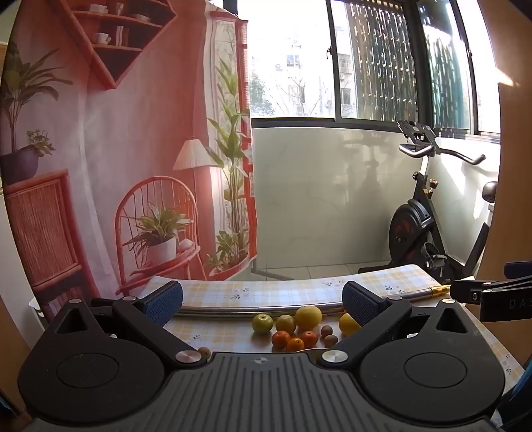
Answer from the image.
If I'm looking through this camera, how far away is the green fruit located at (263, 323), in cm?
around 51.5 cm
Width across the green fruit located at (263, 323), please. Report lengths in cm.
around 4.7 cm
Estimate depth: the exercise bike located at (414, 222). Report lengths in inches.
around 49.4 in
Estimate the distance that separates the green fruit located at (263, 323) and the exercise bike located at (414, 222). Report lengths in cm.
around 118.3 cm
